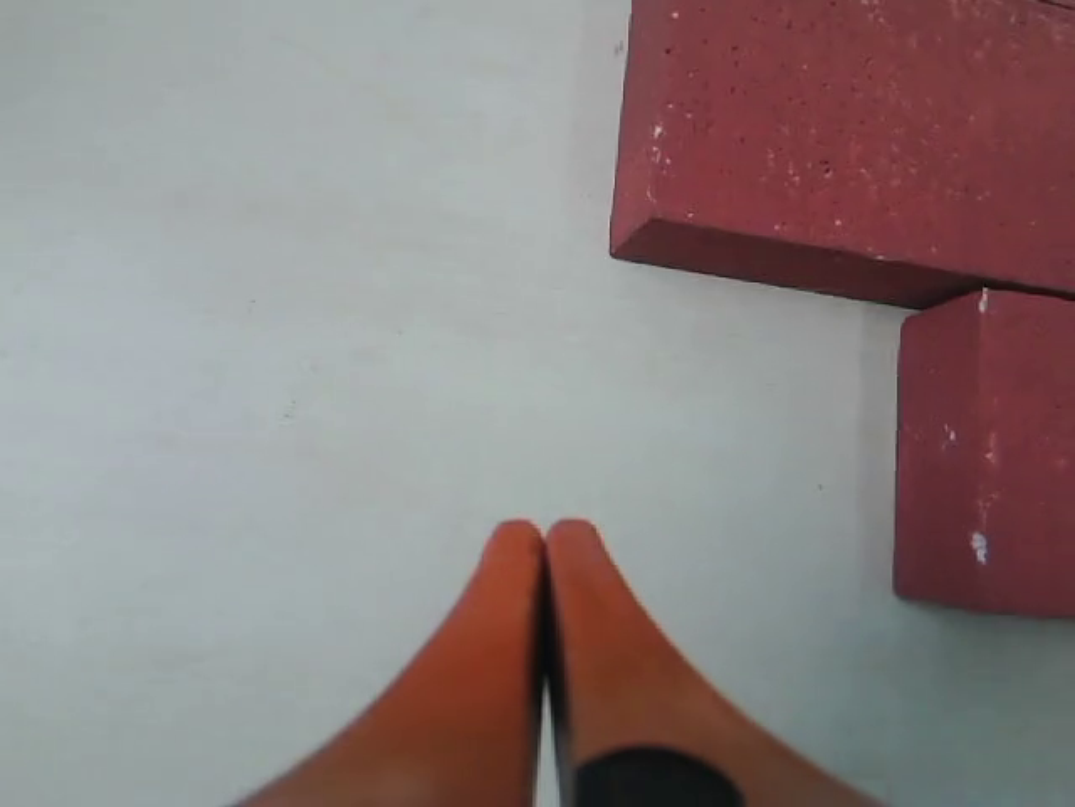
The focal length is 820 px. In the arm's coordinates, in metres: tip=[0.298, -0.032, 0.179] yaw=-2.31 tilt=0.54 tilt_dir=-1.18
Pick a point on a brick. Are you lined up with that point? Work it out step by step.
Brick: pixel (986, 360)
Where the gripper would land: (409, 516)
Gap right in the picture ~ 0.202 m
Gap up in the picture ~ 0.058 m
Picture right, in the arm's axes = (cos(yaw), sin(yaw)) = (cos(-2.31), sin(-2.31)) = (-0.674, -0.739)
Picture up, in the arm's axes = (-sin(yaw), cos(yaw)) = (0.739, -0.674)
Move = gap right * picture right + gap up * picture up = 0.202 * (-0.674, -0.739) + 0.058 * (0.739, -0.674) = (-0.093, -0.188) m
New position = tip + move = (0.298, -0.032) + (-0.093, -0.188) = (0.205, -0.220) m
Distance to move = sqrt((-0.093)**2 + (-0.188)**2) = 0.210 m
Lined up (within 0.02 m)? 0.210 >= 0.02, so no
